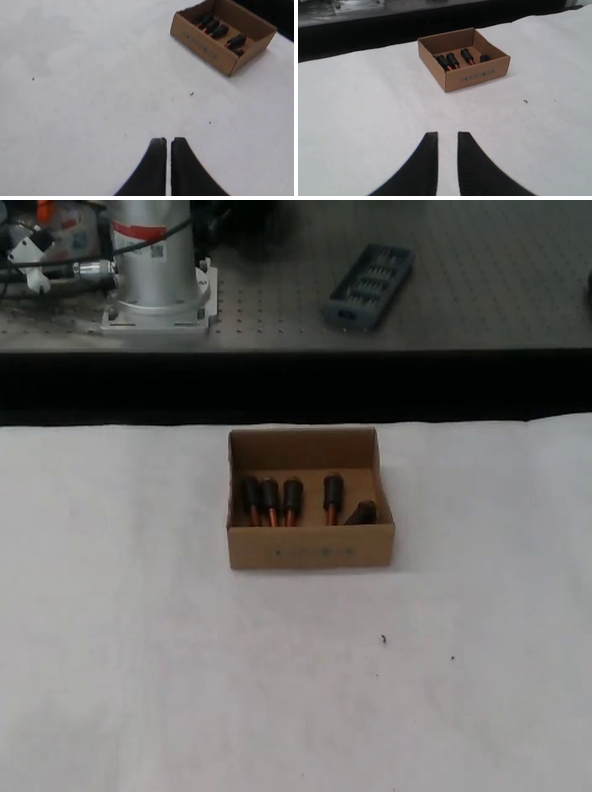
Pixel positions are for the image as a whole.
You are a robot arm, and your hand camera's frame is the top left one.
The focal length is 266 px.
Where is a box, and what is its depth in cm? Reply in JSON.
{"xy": [201, 45], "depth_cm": 48.2}
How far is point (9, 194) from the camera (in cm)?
29.0
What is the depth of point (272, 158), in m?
0.378
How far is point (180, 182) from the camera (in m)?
0.083
